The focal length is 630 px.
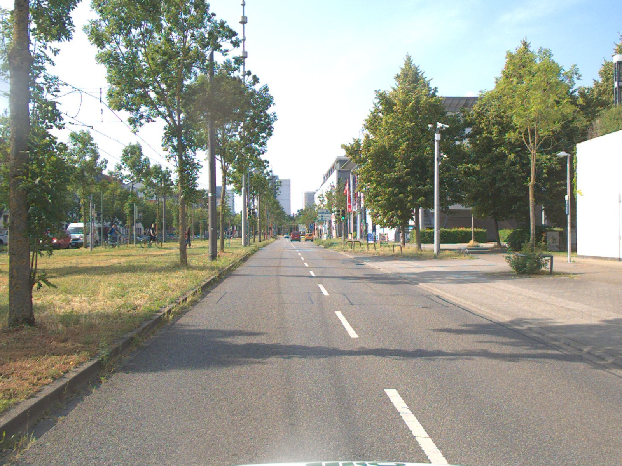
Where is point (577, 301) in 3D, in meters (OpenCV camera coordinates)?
(5.60, 1.38, 13.09)

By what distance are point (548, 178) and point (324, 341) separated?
106 feet

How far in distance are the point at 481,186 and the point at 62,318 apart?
3579 centimetres

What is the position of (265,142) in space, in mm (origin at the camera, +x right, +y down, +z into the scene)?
(-2541, -4811, 35065)

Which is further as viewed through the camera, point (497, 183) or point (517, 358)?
point (497, 183)

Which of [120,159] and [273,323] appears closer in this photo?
[273,323]

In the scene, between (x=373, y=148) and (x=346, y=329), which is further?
(x=373, y=148)

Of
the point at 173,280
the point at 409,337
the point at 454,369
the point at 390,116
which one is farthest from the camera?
the point at 390,116

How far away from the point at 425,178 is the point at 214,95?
2256 cm

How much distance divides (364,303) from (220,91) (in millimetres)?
9941

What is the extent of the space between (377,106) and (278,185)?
33.9 meters

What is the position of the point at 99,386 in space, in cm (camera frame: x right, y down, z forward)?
(-205, 142, 614)

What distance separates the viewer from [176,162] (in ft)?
68.6

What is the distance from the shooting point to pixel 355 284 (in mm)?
17952

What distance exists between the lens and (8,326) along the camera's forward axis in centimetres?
793

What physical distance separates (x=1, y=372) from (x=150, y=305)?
508cm

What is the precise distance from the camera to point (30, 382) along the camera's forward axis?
18.3 feet

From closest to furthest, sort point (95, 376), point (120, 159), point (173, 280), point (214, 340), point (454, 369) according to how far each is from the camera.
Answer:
point (95, 376)
point (454, 369)
point (214, 340)
point (173, 280)
point (120, 159)

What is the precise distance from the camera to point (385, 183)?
3920 centimetres

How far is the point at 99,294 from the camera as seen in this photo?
12762 mm

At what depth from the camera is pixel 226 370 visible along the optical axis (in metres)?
6.84

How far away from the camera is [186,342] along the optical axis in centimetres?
841

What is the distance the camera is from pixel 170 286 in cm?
1447
